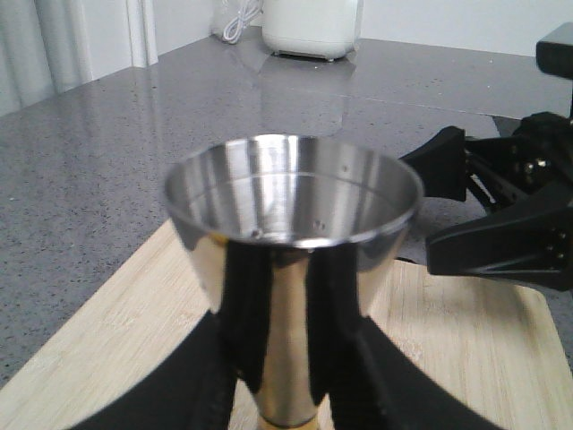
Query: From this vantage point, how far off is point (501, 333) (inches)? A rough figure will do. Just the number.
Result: 11
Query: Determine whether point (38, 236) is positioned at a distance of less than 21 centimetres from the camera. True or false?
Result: False
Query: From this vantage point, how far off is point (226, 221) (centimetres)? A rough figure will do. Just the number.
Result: 10
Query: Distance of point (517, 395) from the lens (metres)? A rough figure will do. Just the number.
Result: 0.23
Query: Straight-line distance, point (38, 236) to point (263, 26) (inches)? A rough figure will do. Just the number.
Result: 29
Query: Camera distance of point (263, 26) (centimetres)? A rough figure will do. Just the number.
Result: 96
